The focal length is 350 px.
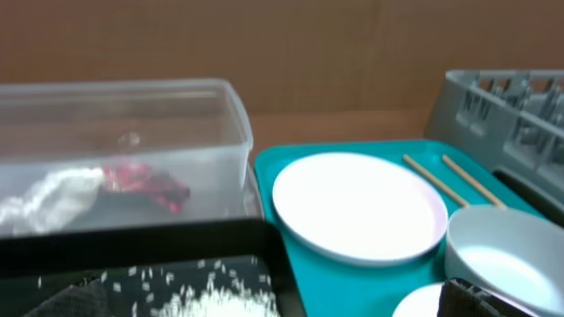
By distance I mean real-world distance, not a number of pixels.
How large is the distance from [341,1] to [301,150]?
26.4 centimetres

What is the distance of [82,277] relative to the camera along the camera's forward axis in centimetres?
29.0

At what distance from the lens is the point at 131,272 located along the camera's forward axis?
0.30 meters

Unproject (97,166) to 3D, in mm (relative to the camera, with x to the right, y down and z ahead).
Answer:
(-147, 6, 274)

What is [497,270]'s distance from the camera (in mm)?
325

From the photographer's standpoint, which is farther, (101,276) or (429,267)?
(429,267)

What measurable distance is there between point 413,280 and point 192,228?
0.20 metres

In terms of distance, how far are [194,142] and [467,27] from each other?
53.2 centimetres

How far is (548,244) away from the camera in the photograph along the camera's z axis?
0.32 meters

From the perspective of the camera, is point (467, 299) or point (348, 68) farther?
point (348, 68)

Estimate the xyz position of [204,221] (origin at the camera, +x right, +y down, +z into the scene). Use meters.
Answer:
(-0.069, 0.056, 0.306)

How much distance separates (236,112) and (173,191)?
116 mm

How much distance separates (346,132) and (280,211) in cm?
26.8

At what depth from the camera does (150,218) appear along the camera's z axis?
0.30 m

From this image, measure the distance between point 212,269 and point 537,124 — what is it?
0.39 metres

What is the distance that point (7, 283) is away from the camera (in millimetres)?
281

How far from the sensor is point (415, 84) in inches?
26.65

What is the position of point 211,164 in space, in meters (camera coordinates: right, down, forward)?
(-0.059, 0.005, 0.295)

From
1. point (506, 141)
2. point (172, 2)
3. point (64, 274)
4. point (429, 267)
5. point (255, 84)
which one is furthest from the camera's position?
point (255, 84)

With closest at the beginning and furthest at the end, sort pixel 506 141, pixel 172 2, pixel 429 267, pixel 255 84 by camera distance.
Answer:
pixel 429 267
pixel 506 141
pixel 172 2
pixel 255 84

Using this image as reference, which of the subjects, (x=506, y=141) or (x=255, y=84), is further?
(x=255, y=84)

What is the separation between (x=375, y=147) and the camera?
20.16 inches

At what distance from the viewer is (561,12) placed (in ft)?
2.21
